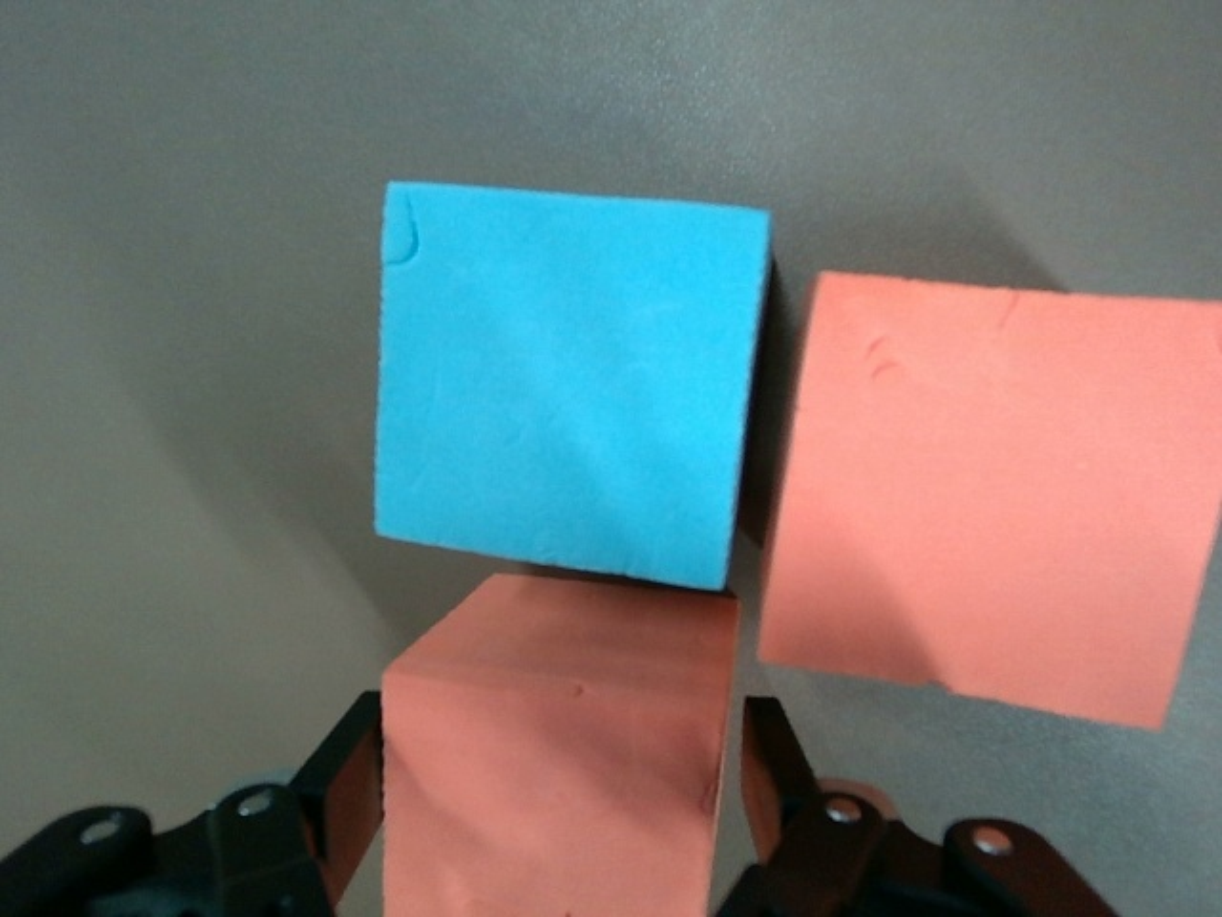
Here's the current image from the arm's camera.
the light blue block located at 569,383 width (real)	60 mm
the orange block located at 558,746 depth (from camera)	126 mm
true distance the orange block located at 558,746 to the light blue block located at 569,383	62 mm
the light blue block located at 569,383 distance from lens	116 mm
